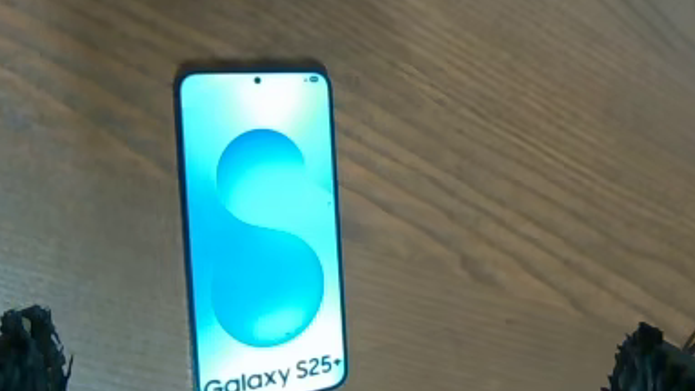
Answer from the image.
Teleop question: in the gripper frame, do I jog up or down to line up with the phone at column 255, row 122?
down
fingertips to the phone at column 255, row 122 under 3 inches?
no
